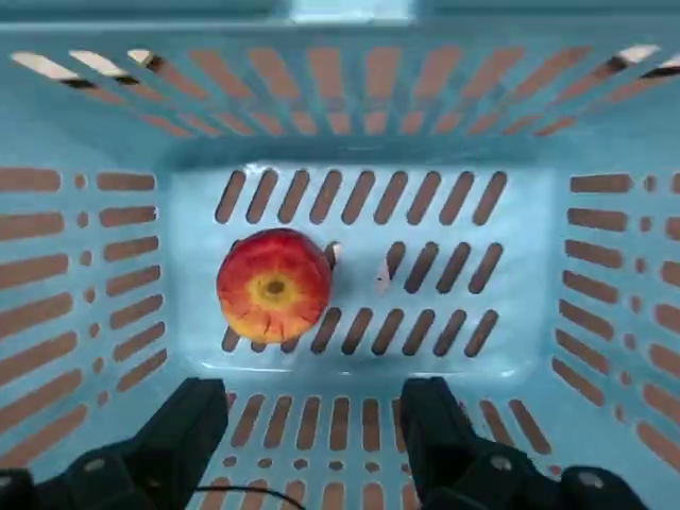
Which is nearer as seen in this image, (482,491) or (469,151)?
(482,491)

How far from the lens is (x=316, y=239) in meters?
0.283

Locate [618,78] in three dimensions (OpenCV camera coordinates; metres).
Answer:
(0.101, -0.067, 0.150)

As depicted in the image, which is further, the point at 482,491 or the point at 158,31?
the point at 158,31

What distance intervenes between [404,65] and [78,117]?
0.145m

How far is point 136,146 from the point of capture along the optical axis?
230 mm

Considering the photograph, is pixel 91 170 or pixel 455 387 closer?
pixel 91 170

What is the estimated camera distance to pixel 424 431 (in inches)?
4.11

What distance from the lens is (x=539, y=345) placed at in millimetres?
279

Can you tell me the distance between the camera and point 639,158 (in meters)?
0.191

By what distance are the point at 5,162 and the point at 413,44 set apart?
0.160 metres

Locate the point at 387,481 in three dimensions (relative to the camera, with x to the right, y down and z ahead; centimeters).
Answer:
(2.2, 11.3, 20.8)

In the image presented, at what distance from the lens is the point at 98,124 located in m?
0.194

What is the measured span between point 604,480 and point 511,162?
221 mm

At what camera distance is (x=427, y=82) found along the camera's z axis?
15.4cm

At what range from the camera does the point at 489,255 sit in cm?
27.9

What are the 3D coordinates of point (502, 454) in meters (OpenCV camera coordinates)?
(0.036, 0.044, 0.093)

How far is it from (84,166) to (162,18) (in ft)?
0.391

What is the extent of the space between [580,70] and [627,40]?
0.077 ft

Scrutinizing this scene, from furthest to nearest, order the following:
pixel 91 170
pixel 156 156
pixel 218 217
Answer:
1. pixel 218 217
2. pixel 156 156
3. pixel 91 170

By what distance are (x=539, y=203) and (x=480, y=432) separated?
0.496ft

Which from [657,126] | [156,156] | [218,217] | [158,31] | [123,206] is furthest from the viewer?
[218,217]

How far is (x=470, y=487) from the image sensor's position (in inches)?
3.30
